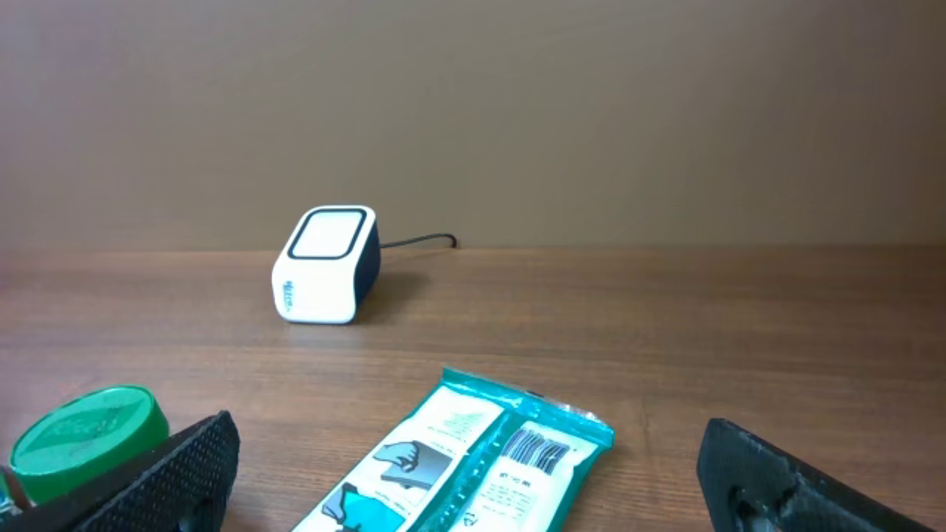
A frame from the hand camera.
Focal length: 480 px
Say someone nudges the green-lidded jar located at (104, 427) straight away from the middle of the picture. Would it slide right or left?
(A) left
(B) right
(A) left
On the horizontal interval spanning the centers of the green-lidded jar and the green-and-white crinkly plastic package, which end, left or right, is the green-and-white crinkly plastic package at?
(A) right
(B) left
(A) right
